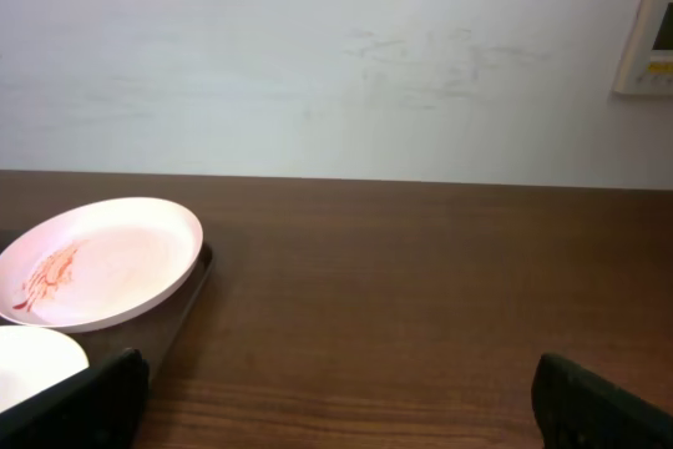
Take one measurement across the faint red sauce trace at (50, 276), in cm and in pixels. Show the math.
Physical size ≈ 7.5 cm
Opposite edges: (16, 308), (76, 252)
Size in the image = √((76 - 16)² + (308 - 252)²) = 82 px
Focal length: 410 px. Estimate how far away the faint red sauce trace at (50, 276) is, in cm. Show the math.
Depth = focal length · physical size / size in the image = 410 · 7.5 / 82 = 37.5 cm
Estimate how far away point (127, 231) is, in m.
0.449
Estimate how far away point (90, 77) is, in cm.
57.9
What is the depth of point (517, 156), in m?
0.593
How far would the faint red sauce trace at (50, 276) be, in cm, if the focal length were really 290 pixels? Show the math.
Depth = focal length · physical size / size in the image = 290 · 7.5 / 82 = 26.5 cm
